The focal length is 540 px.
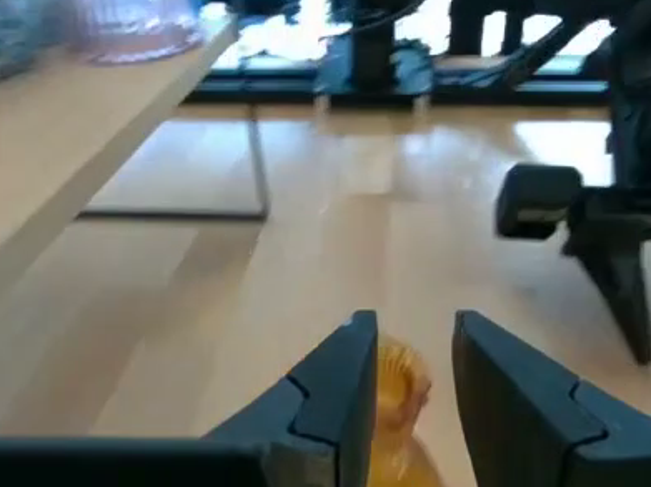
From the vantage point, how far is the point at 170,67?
0.261m

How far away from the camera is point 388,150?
502 millimetres

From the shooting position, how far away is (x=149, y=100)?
0.739 feet

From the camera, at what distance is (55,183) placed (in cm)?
17.1

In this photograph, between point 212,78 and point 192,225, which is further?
point 212,78

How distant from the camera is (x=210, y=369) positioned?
298mm

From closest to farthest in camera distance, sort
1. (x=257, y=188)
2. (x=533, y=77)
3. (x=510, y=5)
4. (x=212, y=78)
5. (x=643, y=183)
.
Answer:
(x=643, y=183)
(x=257, y=188)
(x=533, y=77)
(x=212, y=78)
(x=510, y=5)

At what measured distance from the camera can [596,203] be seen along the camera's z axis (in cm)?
27.8

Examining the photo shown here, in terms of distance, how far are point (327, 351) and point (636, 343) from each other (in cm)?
25.5

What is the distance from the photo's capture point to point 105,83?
0.803 ft

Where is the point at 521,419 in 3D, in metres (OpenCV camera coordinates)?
(0.026, 0.023, 0.069)

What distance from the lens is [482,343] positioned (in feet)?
0.283

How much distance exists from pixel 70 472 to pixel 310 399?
35mm

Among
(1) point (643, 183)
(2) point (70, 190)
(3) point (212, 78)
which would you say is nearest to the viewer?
(2) point (70, 190)

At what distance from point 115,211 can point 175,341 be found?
163 millimetres

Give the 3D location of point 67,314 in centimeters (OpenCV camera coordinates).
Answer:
(-15.8, 4.4, 34.2)

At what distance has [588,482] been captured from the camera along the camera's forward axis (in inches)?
2.06

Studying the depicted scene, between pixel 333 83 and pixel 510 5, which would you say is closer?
pixel 333 83

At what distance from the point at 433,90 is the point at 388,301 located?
0.323 m

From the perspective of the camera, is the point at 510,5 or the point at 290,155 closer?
the point at 290,155

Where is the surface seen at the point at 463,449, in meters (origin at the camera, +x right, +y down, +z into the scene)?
(0.065, 0.096, 0.248)

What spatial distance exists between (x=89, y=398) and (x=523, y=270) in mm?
268

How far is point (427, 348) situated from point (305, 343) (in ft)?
0.225
